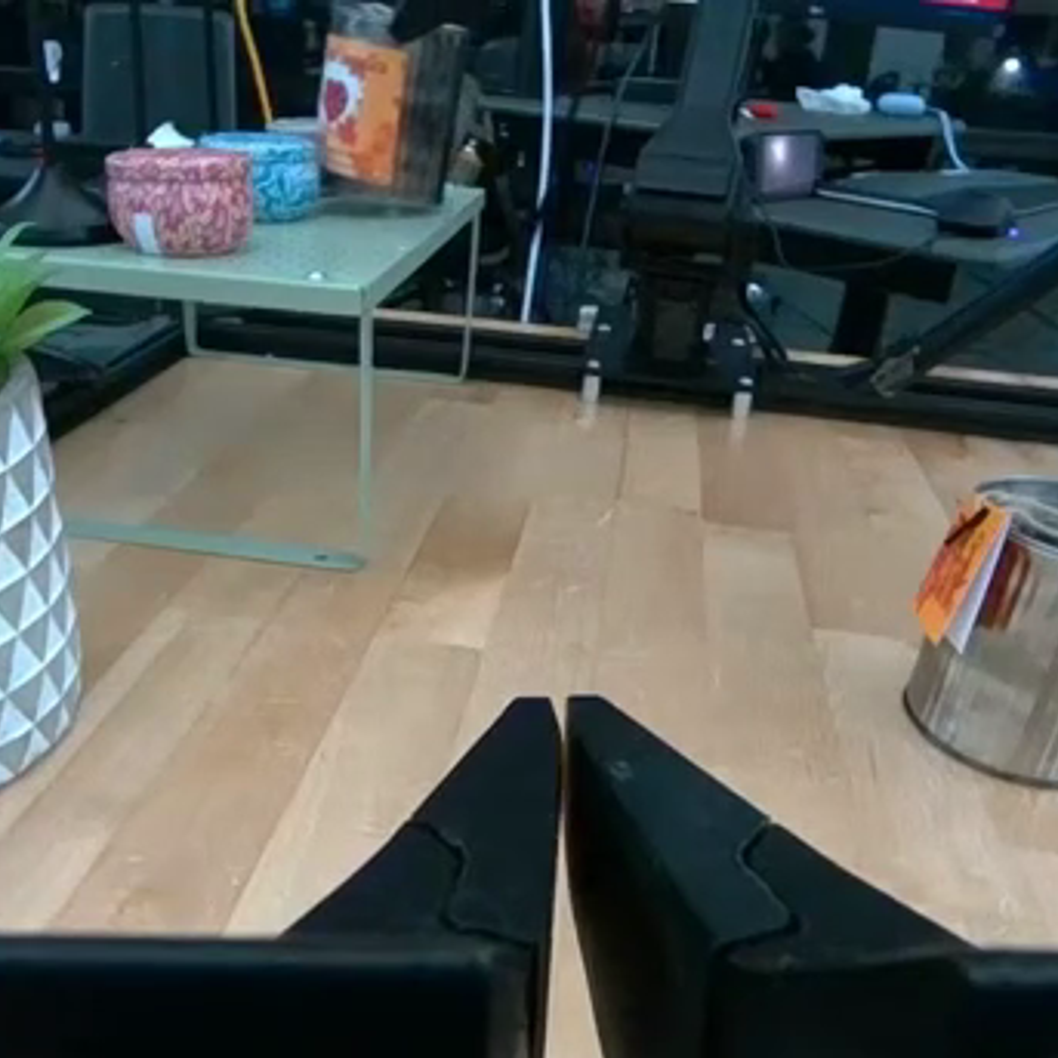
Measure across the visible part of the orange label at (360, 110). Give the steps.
Actual span ≈ 4.4 cm
Edges: (323, 107), (403, 115)
Apparent span = √((403 − 323)² + (115 − 107)²) = 80 px
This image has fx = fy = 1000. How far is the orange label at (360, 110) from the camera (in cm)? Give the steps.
Distance from the camera = focal length × actual span / apparent span = 1000 × 4.4 / 80 = 55.0 cm
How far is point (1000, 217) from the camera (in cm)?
106.4
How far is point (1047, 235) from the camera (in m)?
1.05
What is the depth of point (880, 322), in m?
1.06
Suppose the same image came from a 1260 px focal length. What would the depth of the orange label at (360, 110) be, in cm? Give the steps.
Distance from the camera = focal length × actual span / apparent span = 1260 × 4.4 / 80 = 69.3 cm
